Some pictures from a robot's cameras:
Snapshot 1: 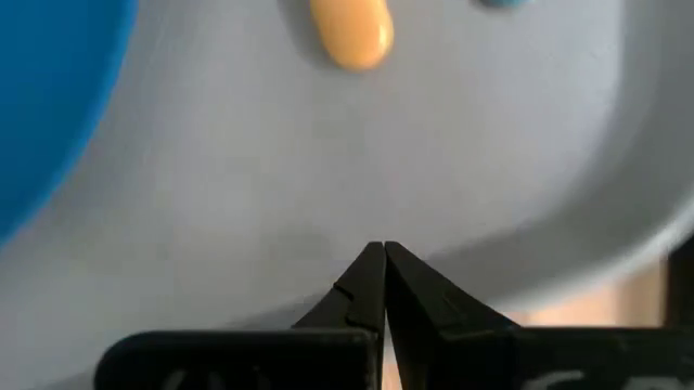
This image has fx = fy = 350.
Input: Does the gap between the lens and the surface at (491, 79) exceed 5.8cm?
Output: yes
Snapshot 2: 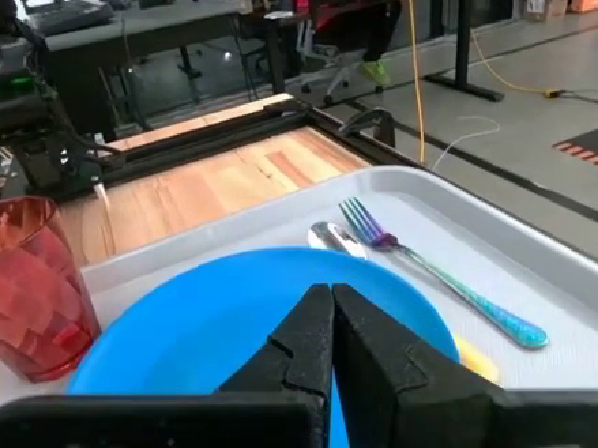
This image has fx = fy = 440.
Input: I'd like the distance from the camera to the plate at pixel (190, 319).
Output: 33.9cm
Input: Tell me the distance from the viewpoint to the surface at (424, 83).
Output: 332.1cm
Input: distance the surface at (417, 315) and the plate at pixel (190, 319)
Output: 16.8cm
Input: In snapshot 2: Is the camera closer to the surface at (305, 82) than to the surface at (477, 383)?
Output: no
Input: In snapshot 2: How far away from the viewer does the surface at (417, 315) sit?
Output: 29.6cm
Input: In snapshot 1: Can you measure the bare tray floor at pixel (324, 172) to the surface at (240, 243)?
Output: 3.5cm
